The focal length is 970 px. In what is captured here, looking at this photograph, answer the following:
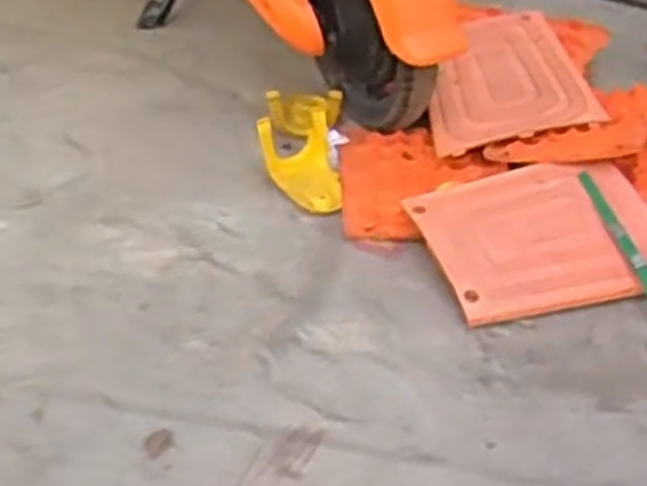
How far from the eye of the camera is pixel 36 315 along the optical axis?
4.094 ft

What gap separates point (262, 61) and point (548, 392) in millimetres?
982

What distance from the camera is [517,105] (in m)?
1.556

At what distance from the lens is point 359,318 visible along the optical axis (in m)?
1.243

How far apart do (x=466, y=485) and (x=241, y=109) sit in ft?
3.074

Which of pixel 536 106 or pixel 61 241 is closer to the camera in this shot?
pixel 61 241

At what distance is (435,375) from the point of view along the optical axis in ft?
3.809

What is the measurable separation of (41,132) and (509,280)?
32.24 inches

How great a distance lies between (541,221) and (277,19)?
20.10 inches

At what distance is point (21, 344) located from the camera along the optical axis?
119.7 centimetres

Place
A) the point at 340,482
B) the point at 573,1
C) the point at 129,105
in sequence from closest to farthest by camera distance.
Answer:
1. the point at 340,482
2. the point at 129,105
3. the point at 573,1

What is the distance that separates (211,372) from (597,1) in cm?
135.0

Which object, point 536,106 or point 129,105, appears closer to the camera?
point 536,106

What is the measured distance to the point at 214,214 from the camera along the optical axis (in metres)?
1.464

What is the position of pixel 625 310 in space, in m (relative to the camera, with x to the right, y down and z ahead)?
(0.398, 0.088, 1.257)

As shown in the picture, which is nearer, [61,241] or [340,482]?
[340,482]

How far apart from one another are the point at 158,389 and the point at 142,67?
88.7 centimetres

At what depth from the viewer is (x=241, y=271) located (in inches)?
52.04

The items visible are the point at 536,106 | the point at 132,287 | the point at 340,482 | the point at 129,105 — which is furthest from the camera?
the point at 129,105

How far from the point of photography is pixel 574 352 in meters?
1.200

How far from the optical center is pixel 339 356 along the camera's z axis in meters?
1.184

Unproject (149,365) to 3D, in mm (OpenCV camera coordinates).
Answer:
(-208, 147, 1165)

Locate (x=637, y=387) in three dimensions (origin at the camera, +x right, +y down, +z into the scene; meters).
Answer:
(0.385, 0.177, 1.165)
